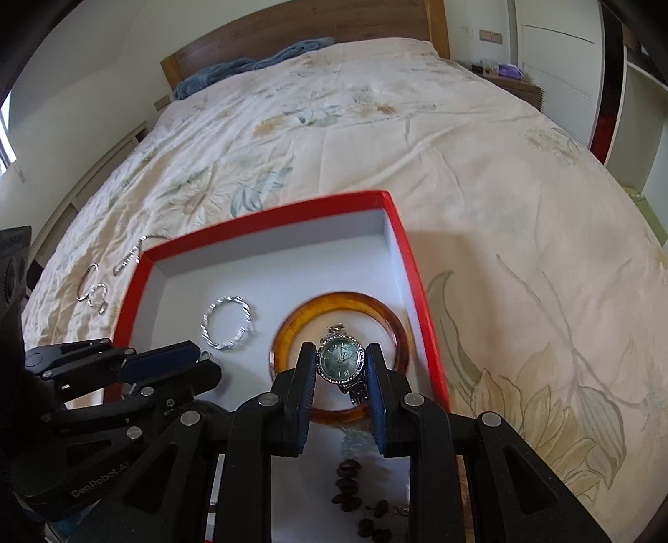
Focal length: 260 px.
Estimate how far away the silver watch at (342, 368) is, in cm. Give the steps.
Physical span ≈ 2.2 cm
Edge pixels: (330, 382), (363, 347)
Span in pixels = √((363 - 330)² + (382 - 347)²) = 48 px
Distance = focal length · physical span / span in pixels = 260 · 2.2 / 48 = 11.9 cm
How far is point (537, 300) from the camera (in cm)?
12.2
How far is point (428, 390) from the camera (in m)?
0.108
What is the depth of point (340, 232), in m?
0.179
